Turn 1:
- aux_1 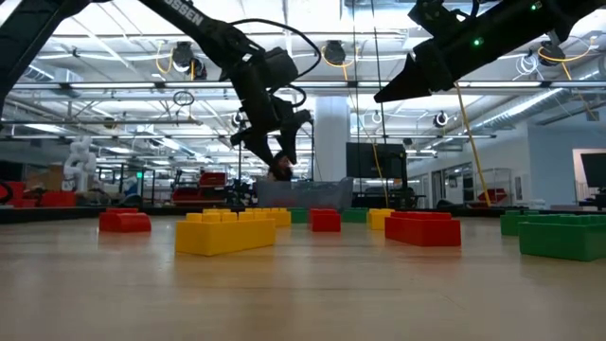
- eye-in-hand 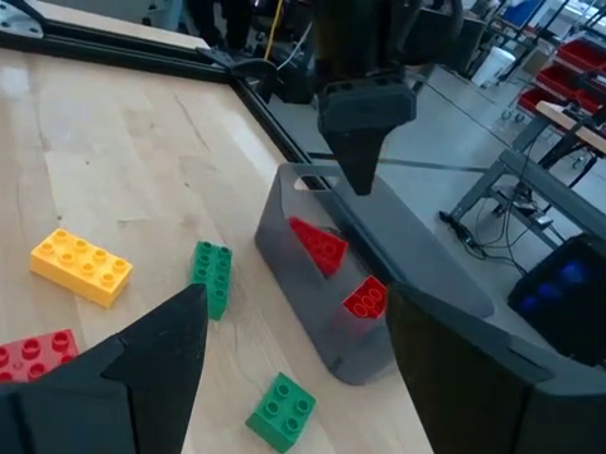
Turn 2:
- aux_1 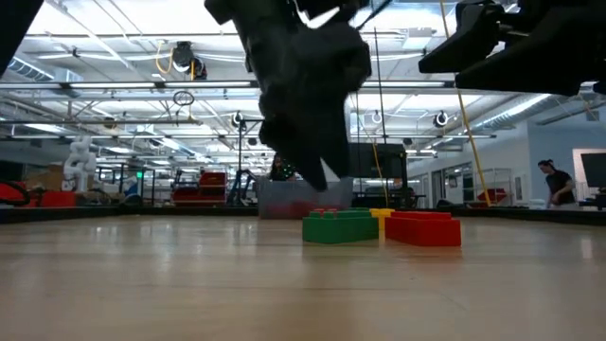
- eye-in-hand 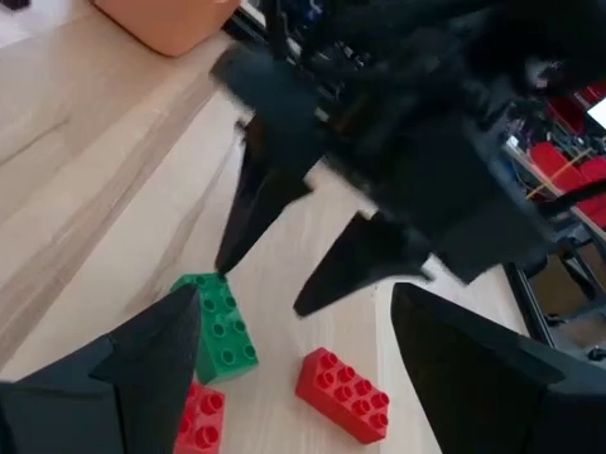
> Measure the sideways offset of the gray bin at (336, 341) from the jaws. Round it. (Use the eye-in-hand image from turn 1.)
Something like 5 cm right.
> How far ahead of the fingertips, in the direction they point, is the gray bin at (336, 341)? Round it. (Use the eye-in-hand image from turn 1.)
Close to 17 cm.
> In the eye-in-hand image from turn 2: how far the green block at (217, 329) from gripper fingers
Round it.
Distance is 14 cm.
